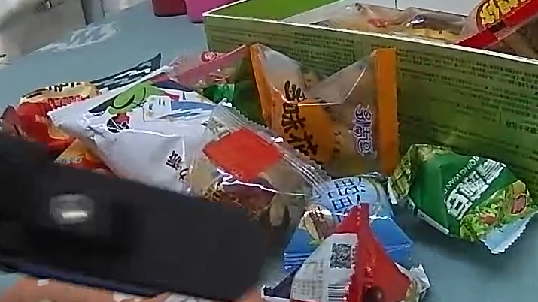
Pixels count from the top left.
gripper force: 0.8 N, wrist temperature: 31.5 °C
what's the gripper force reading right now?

the gripper force is 0.8 N.

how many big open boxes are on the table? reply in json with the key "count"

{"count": 1}

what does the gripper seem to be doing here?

it seems to be sorting or picking up small snack packs next to a box.

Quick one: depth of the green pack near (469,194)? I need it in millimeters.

around 205mm

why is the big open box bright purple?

it's not purple, it's green

